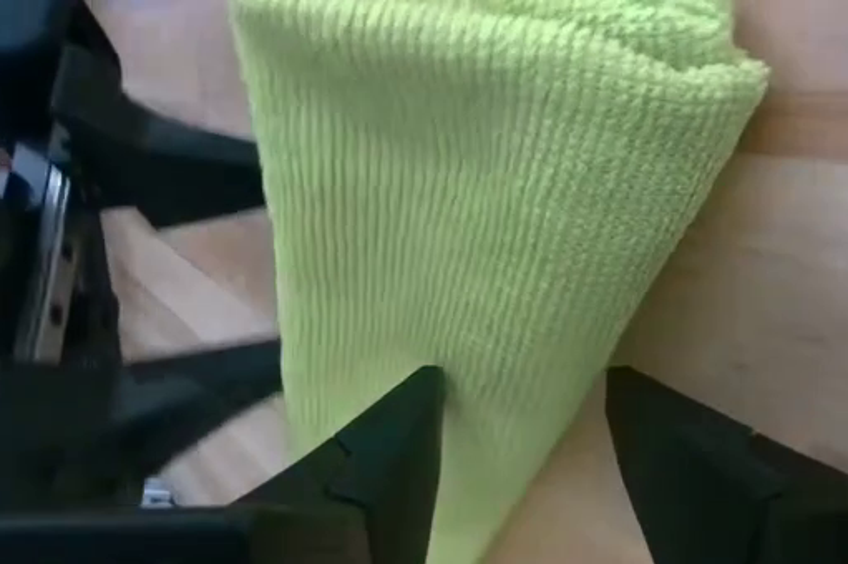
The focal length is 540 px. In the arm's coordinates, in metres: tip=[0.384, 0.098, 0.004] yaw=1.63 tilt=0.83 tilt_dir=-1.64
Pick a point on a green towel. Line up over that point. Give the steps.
Green towel: at (498, 135)
Where the gripper would land: (542, 389)
Error right in the image ~ -0.004 m
Error up in the image ~ 0.049 m
Image right, in the arm's axes = (cos(yaw), sin(yaw)) = (cos(1.63), sin(1.63)) = (-0.059, 0.998)
Image up, in the arm's axes = (-sin(yaw), cos(yaw)) = (-0.998, -0.059)
Move = error right * image right + error up * image up = -0.004 * (-0.059, 0.998) + 0.049 * (-0.998, -0.059) = (-0.049, -0.007) m
New position = tip + move = (0.384, 0.098) + (-0.049, -0.007) = (0.335, 0.091) m
Length of the move = sqrt((-0.049)**2 + (-0.007)**2) = 0.049 m
Lined up before the move (within 0.02 m)? 0.049 >= 0.02, so no
